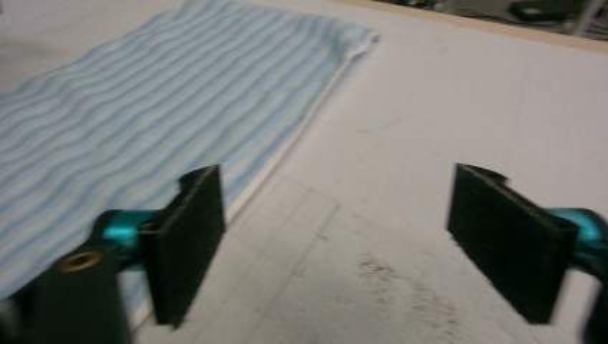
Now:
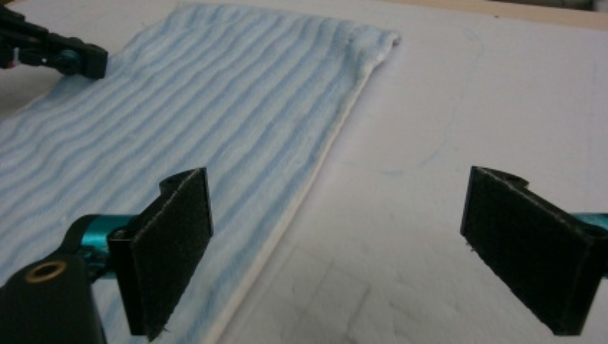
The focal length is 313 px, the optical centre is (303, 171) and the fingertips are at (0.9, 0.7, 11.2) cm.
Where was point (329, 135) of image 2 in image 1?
[315, 101]
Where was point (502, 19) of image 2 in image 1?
[464, 28]
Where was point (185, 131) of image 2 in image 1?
[196, 93]
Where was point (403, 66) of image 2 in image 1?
[380, 57]
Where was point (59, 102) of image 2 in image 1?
[83, 67]
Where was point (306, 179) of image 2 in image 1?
[294, 131]
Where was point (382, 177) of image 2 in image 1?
[355, 133]
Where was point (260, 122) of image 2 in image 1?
[259, 90]
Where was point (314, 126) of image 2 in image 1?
[304, 95]
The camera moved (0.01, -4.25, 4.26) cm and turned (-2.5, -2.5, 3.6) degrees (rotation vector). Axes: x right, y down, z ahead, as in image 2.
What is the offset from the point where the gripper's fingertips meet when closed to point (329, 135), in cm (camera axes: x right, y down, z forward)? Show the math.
Same point in image 1: (315, 101)
Lens distortion: small
Without the rotation = (315, 101) rotated by (2.5, 2.5, -3.6) degrees = (324, 85)
Parallax in y = 85 - 135 = -50 px
Pixels from centre = 85 - 171 = -86 px
Depth = (focal length * move down - pixels from centre * move ahead) / parallax = (313 * (-4.25) - (-86) * 4.26) / (-50) = (-1330.25 - (-366.36)) / (-50) = -963.89 / (-50) = 19.3 cm
Right of the camera = (x - centre x) * depth / focal length = (329 - 303) * 19.3 / 313 = 1.6 cm
Down from the camera = (y - centre y) * depth / focal length = (135 - 171) * 19.3 / 313 = -2.2 cm
Offset = (right, down, depth) - fingertips = (1.6, -2.2, 19.3) - (0.9, 0.7, 11.2) = (0.7, -2.9, 8.1) cm
Would the fingertips close on that exact spot? no
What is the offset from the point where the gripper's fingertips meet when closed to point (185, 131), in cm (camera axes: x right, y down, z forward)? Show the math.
Same point in image 1: (196, 93)
Lens distortion: small
Without the rotation = (196, 93) rotated by (2.5, 2.5, -3.6) degrees = (205, 86)
Parallax in y = 86 - 131 = -45 px
Pixels from centre = 86 - 171 = -85 px
Depth = (focal length * move down - pixels from centre * move ahead) / parallax = (313 * (-4.25) - (-85) * 4.26) / (-45) = (-1330.25 - (-362.1)) / (-45) = -968.15 / (-45) = 21.5 cm
Right of the camera = (x - centre x) * depth / focal length = (185 - 303) * 21.5 / 313 = -8.1 cm
Down from the camera = (y - centre y) * depth / focal length = (131 - 171) * 21.5 / 313 = -2.7 cm
Offset = (right, down, depth) - fingertips = (-8.1, -2.7, 21.5) - (0.9, 0.7, 11.2) = (-9.0, -3.4, 10.3) cm
Would the fingertips close on that exact spot? no
